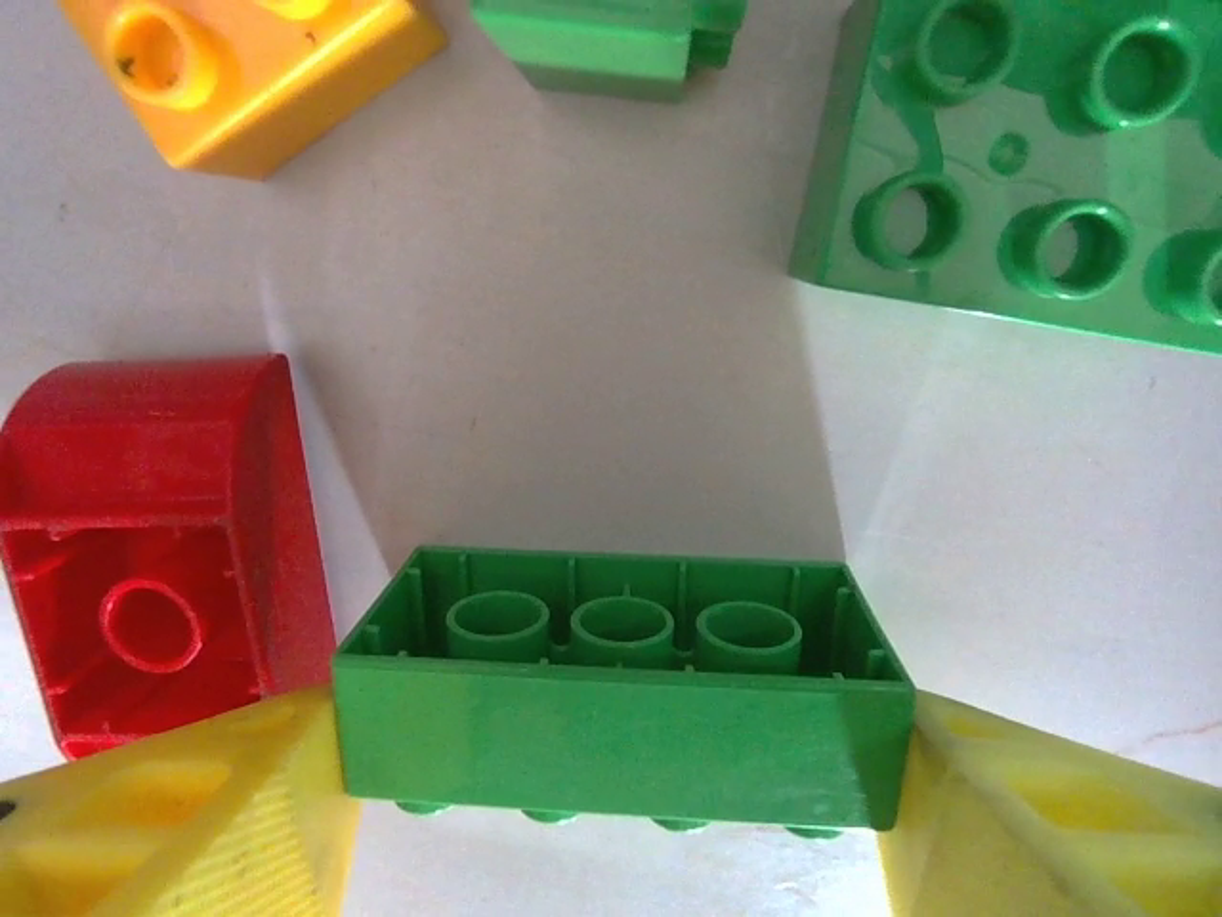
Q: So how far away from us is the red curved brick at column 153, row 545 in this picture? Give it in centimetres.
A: 9.3
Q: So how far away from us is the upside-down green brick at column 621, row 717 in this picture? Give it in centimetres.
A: 8.1
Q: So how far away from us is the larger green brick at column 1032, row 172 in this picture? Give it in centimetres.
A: 7.2
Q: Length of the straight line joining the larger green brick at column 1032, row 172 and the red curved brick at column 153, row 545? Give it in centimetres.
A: 10.7
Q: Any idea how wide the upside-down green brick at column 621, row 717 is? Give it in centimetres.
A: 3.3
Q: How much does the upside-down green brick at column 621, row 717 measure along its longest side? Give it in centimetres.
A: 6.3
